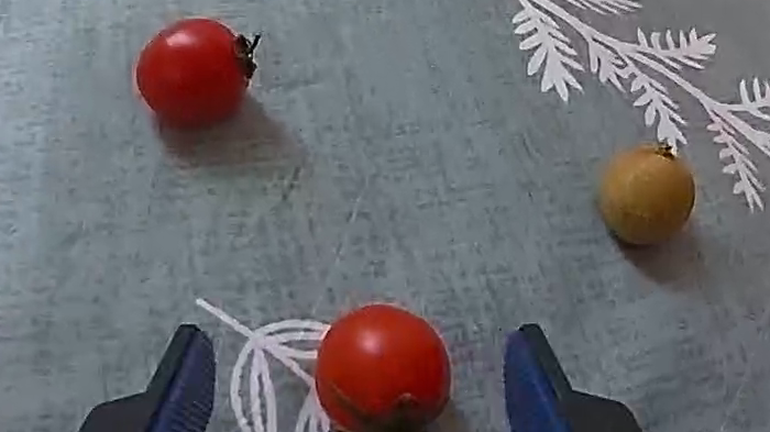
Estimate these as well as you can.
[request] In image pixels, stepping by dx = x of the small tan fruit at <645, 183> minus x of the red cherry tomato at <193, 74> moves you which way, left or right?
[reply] right
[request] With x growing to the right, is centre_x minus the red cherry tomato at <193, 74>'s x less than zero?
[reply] no
